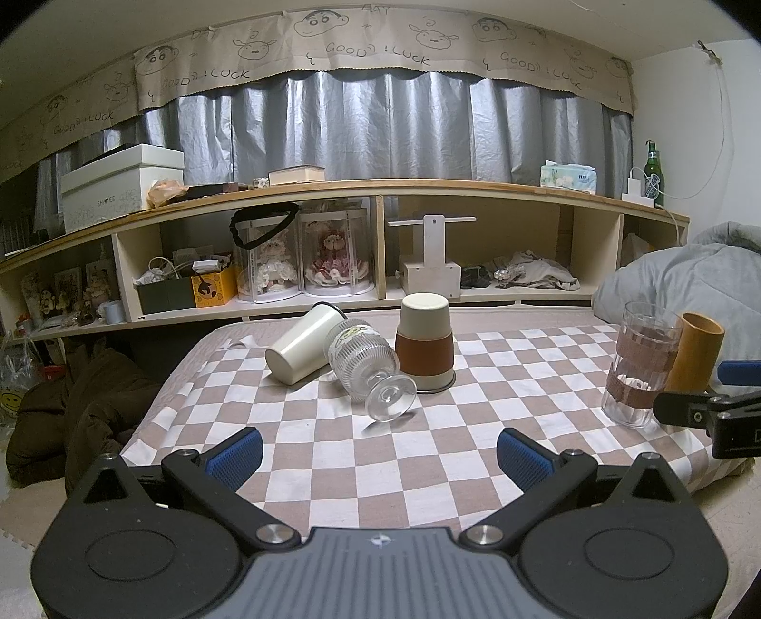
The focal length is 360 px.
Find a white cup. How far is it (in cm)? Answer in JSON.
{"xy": [297, 355], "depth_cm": 42.7}
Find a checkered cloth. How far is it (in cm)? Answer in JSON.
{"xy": [334, 467], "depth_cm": 31.6}
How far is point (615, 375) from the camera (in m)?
0.34
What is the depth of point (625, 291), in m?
0.71
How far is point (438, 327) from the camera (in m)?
0.41
